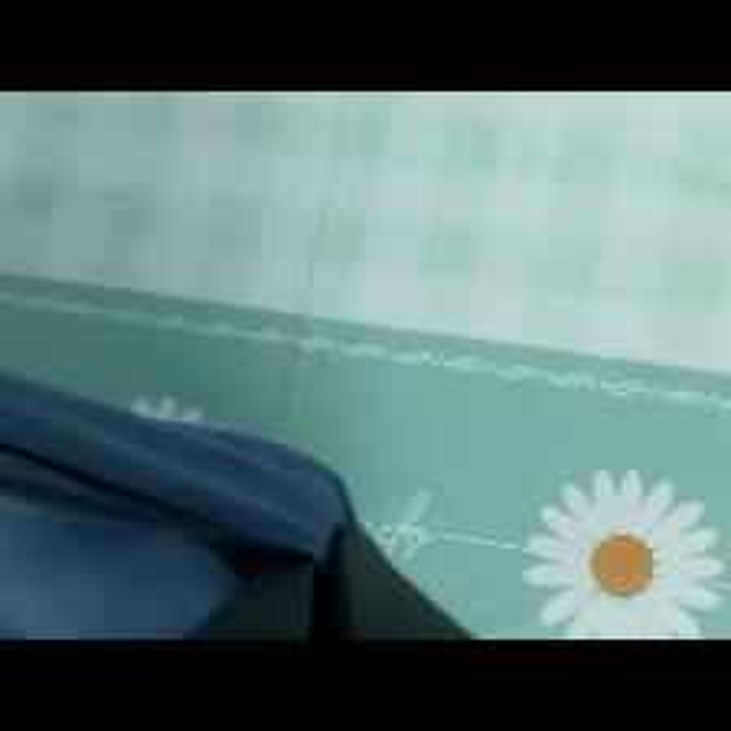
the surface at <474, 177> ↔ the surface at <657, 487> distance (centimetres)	24.7
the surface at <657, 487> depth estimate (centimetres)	49.3
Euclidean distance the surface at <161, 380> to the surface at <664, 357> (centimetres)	34.6
